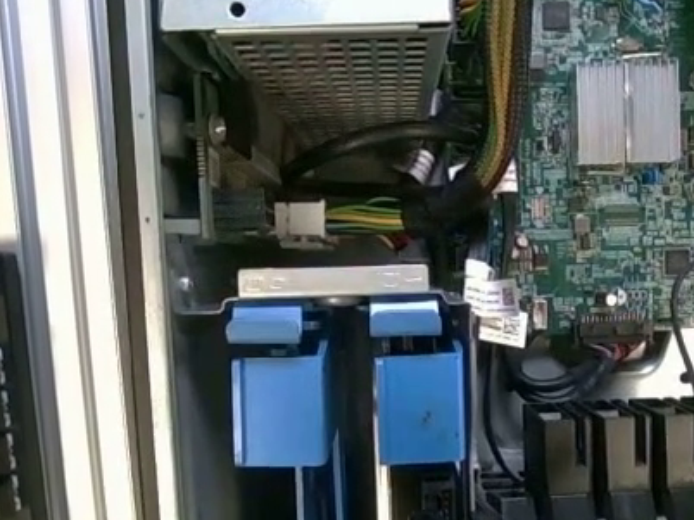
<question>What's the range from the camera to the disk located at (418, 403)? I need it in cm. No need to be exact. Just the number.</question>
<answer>16</answer>
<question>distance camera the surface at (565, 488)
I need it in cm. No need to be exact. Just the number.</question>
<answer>22</answer>
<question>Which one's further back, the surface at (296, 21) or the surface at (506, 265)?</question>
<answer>surface at (506, 265)</answer>
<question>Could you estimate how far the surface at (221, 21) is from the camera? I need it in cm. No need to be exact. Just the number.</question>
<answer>15</answer>
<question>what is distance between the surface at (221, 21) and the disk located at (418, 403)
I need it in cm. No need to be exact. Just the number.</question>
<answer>10</answer>
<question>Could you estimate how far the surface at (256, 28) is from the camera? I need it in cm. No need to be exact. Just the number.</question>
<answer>15</answer>
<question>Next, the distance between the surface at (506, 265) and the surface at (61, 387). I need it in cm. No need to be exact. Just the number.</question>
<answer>22</answer>
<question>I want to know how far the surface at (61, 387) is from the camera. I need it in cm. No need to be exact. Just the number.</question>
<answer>33</answer>
